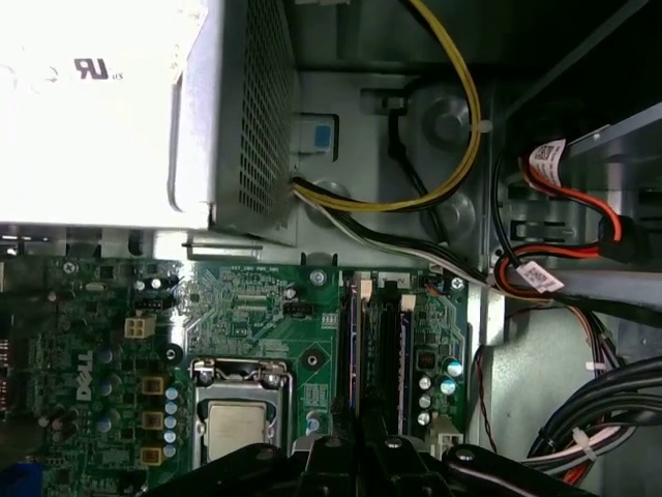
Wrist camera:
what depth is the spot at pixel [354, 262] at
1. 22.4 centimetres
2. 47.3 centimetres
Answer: 1
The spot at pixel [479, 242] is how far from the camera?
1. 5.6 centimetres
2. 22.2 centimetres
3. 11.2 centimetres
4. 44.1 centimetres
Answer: 2
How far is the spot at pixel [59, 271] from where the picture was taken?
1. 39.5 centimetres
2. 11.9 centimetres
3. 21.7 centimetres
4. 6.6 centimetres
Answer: 3
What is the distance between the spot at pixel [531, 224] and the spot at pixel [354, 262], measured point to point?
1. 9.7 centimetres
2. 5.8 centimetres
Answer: 1
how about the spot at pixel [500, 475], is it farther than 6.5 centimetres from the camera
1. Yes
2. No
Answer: 1
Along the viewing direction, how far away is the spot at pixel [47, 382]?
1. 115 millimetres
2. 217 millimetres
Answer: 2
